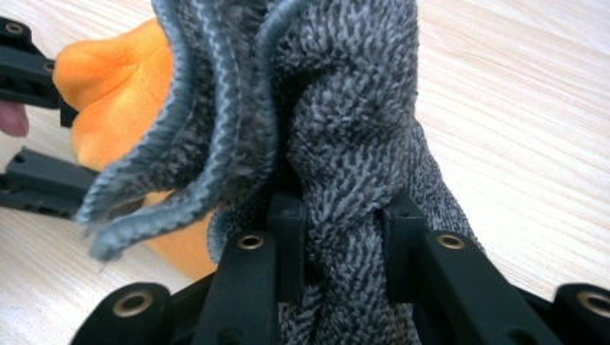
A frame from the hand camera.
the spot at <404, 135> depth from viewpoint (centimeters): 7.9
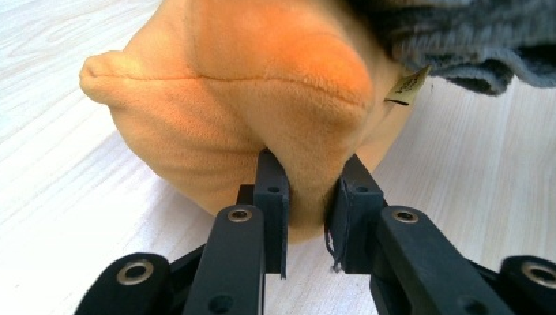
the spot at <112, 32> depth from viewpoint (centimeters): 23.3
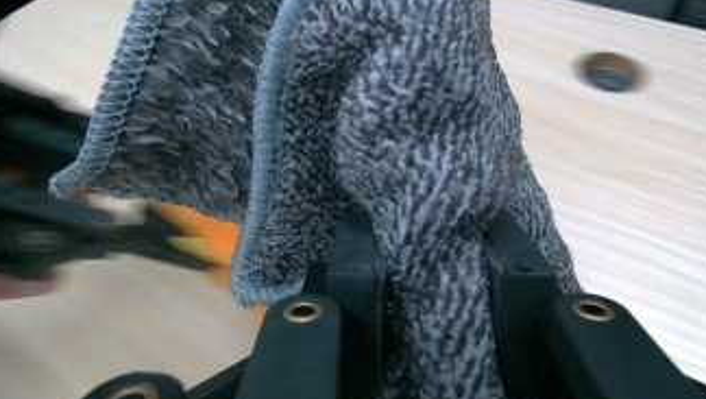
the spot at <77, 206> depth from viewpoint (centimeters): 17.2
